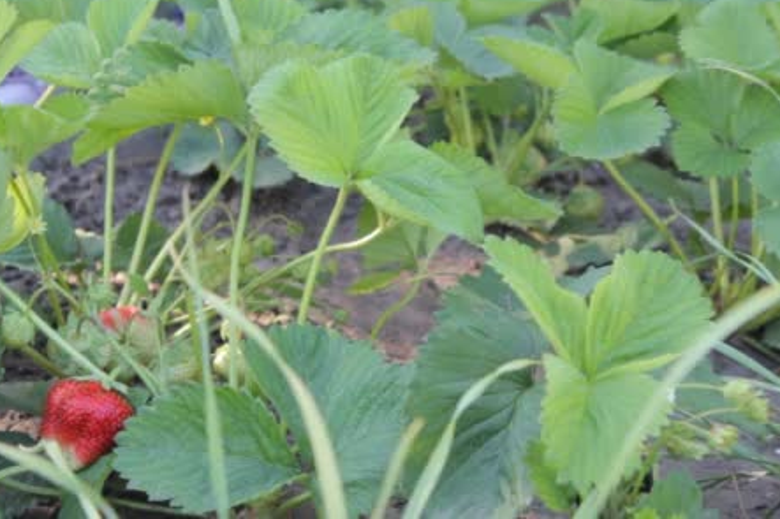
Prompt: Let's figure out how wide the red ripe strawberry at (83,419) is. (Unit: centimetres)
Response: Something like 3.1 cm.

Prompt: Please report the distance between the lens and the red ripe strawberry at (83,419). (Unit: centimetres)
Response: 69.8 cm.

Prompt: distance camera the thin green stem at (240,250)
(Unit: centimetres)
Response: 78.7 cm or so.

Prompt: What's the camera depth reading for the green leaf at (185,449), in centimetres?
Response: About 65.0 cm.

